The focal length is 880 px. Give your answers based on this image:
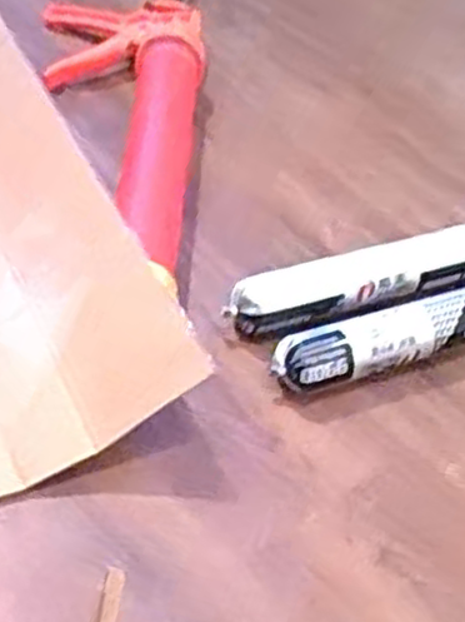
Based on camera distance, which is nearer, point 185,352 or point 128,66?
point 185,352

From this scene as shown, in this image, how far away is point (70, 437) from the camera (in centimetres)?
59.1

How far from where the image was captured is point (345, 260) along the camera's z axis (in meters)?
0.73

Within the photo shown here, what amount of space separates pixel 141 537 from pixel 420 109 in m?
0.59

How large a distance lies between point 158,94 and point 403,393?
409 millimetres

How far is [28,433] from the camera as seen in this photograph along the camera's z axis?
602mm

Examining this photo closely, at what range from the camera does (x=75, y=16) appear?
0.97 m

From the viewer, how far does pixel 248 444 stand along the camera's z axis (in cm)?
63.7

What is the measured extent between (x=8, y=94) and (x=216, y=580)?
18.27 inches

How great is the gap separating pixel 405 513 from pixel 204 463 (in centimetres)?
14.5

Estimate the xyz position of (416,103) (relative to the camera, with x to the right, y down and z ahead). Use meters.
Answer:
(0.190, -0.211, 0.975)

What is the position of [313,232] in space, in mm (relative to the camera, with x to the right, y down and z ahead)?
(73, -69, 835)

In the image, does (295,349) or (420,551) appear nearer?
(420,551)

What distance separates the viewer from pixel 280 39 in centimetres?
106.5

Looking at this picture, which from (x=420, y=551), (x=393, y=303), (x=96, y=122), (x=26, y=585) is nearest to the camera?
(x=26, y=585)

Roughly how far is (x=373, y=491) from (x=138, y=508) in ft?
0.55

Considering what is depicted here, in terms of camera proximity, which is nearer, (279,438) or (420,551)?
(420,551)

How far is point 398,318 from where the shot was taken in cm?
68.9

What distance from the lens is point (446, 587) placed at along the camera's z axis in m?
0.57

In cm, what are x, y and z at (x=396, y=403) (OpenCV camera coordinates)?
(12.6, 7.2, 68.3)

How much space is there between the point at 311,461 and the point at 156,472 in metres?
0.11

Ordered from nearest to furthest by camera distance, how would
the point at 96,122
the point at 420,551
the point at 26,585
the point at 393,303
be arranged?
the point at 26,585 < the point at 420,551 < the point at 393,303 < the point at 96,122

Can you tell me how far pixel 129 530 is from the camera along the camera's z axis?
573 mm
